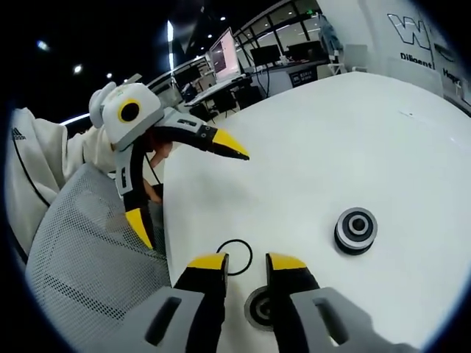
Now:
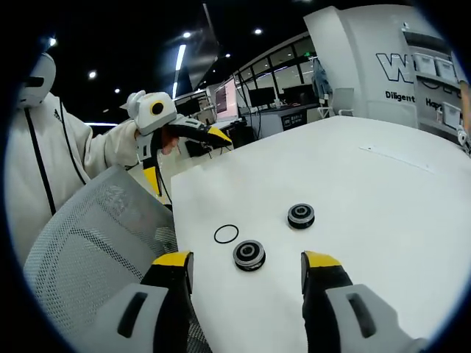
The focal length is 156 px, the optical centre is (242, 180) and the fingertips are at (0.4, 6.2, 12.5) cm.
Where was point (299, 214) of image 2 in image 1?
[356, 231]
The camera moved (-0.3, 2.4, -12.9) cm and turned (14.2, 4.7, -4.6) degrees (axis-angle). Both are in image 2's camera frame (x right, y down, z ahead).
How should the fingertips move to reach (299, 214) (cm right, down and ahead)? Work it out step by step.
Match in image 1: (356, 231)
Lens distortion: too large to triangulate
Depth by eye ≈ 22.1 cm
Right of the camera ≈ 8.5 cm
Down from the camera ≈ 5.1 cm
Offset = (right, down, depth) - fingertips = (8.5, 5.1, 22.1) - (0.4, 6.2, 12.5) = (8.1, -1.1, 9.6) cm
Between the fingers? no
